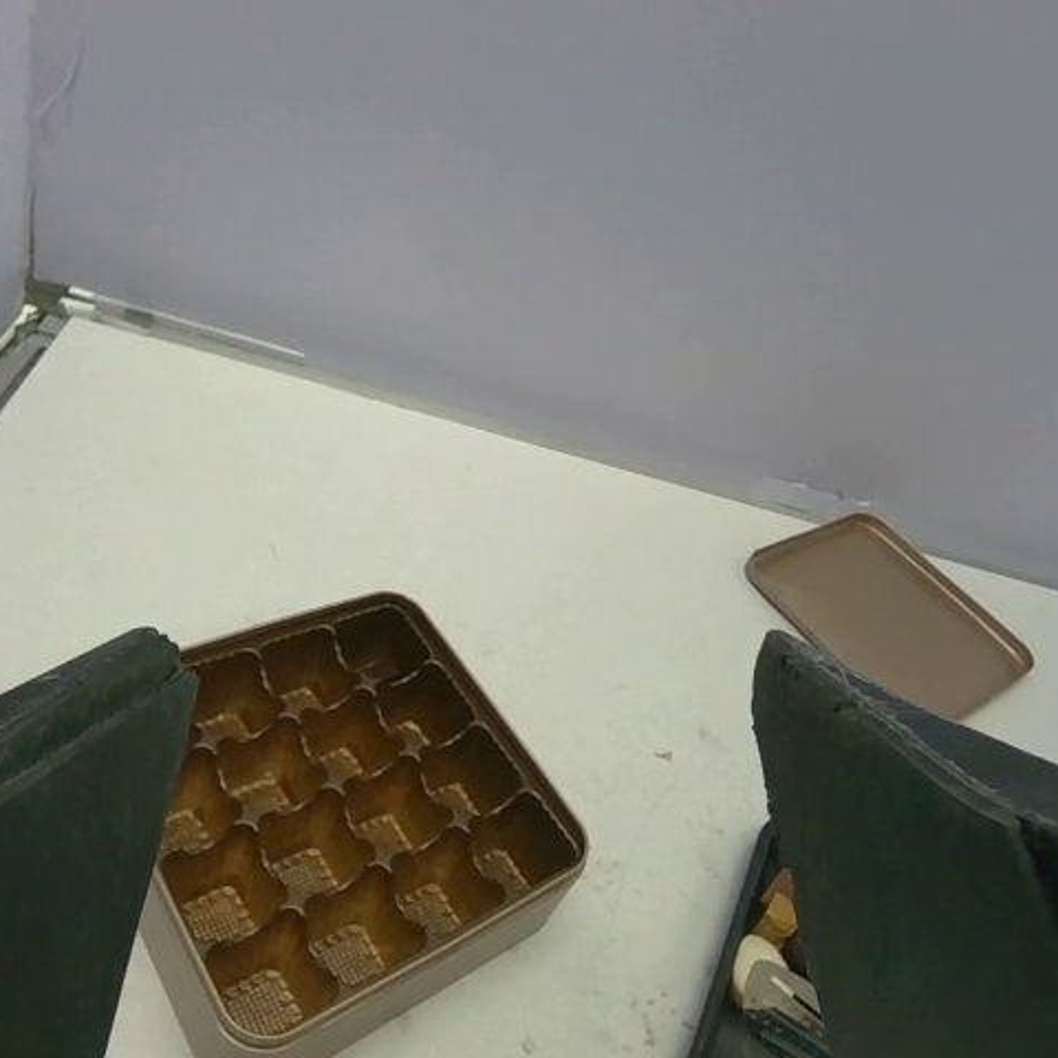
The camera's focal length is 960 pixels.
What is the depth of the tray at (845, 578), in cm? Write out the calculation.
True size ≈ 18.6 cm
Edges: (796, 536), (985, 702)
Apparent size = √((985 - 796)² + (702 - 536)²) = 252 px
Distance from the camera = focal length · true size / apparent size = 960 · 18.6 / 252 = 70.9 cm
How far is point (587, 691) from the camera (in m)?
0.59
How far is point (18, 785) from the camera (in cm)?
9.8
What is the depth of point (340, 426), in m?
0.71
